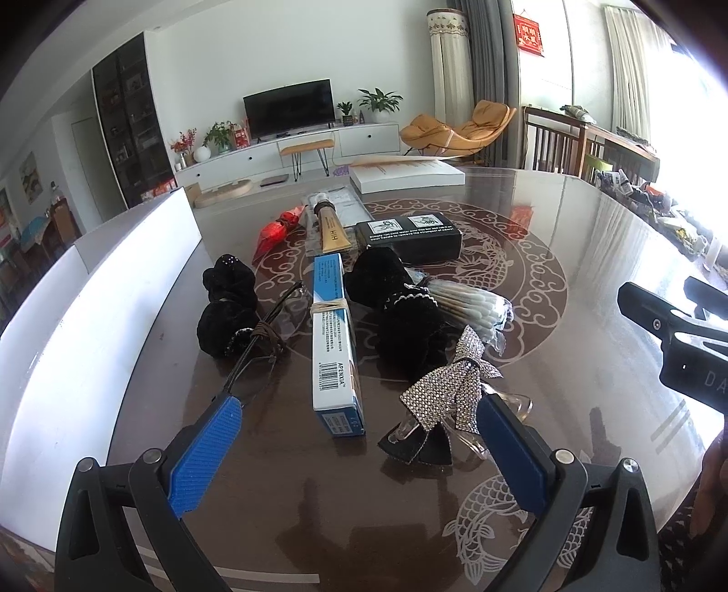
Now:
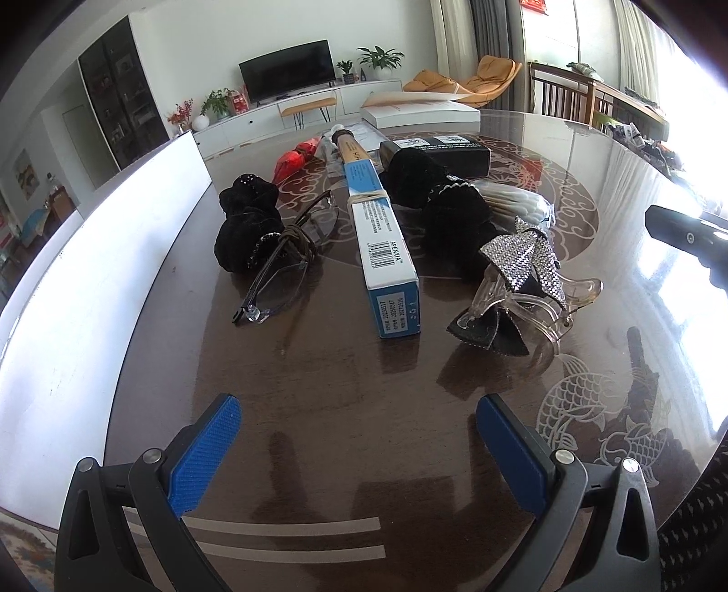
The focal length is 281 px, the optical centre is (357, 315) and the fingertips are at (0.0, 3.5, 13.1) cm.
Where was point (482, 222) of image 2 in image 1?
[431, 334]
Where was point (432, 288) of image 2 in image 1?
[383, 389]
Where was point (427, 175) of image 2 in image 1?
[387, 282]
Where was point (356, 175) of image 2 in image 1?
[323, 275]
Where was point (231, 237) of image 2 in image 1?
[209, 327]
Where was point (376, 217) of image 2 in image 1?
[331, 333]
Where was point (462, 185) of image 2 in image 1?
[416, 296]
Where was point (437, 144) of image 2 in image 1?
[409, 229]
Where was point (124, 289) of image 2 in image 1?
[117, 356]
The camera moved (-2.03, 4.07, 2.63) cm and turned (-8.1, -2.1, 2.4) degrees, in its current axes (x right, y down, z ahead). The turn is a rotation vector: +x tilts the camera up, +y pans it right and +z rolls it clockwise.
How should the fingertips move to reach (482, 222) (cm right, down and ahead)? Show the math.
Match in image 1: (431, 334)
Lens distortion: too large to triangulate
Depth by eye ≈ 15.1 cm
Right of the camera ≈ 7.5 cm
Down from the camera ≈ -5.6 cm
Offset = (right, down, depth) - fingertips = (7.5, -5.6, 15.1) - (0.0, 3.5, 13.1) = (7.5, -9.1, 2.0) cm
Between the fingers? no
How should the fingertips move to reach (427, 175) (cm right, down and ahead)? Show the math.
Match in image 1: (387, 282)
Lens distortion: too large to triangulate
Depth by eye ≈ 16.3 cm
Right of the camera ≈ 4.6 cm
Down from the camera ≈ -9.2 cm
Offset = (right, down, depth) - fingertips = (4.6, -9.2, 16.3) - (0.0, 3.5, 13.1) = (4.6, -12.7, 3.2) cm
Between the fingers? no
